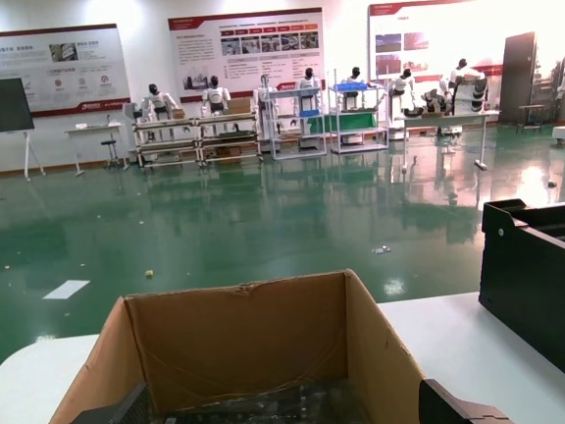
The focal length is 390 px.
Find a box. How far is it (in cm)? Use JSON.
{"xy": [213, 344], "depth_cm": 41.3}
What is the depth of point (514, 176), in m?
4.299
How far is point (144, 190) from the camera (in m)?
5.182
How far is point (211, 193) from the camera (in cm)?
484.5
